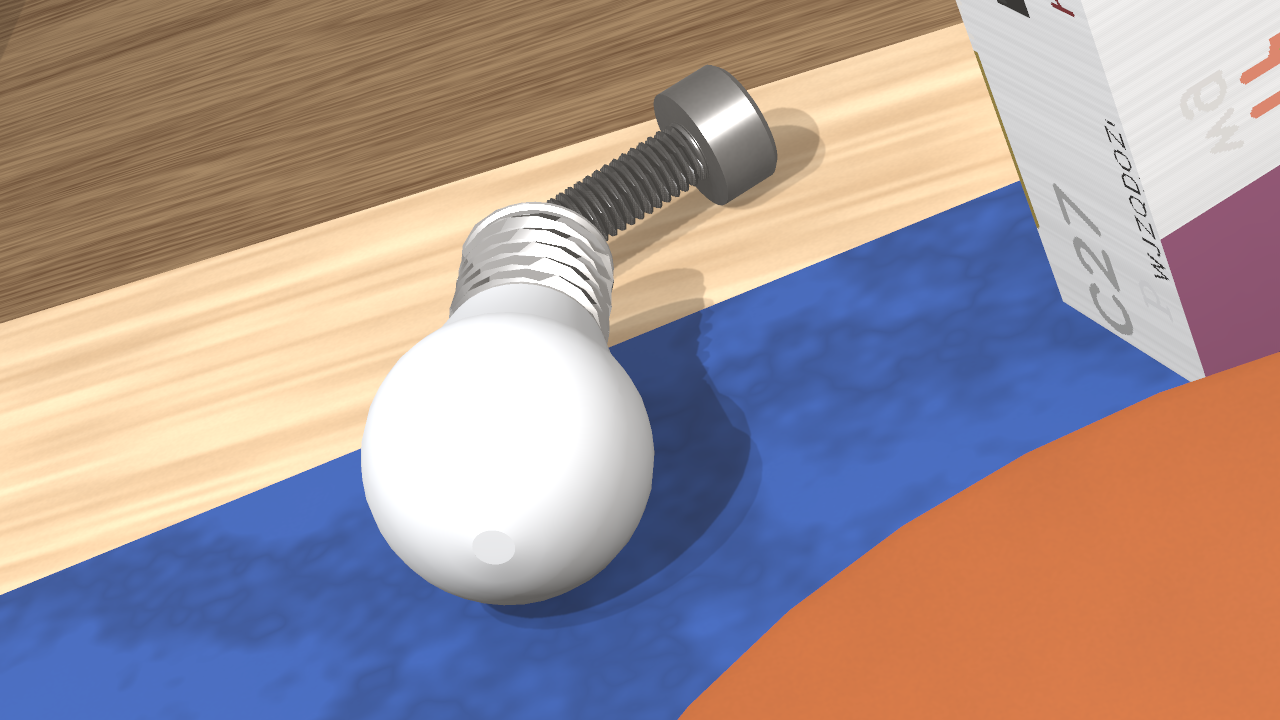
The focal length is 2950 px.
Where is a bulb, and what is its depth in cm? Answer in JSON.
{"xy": [513, 421], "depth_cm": 42.0}
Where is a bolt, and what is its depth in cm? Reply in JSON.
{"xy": [686, 153], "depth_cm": 51.7}
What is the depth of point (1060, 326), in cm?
45.5
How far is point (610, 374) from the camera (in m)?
0.432
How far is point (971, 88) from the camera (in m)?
0.526
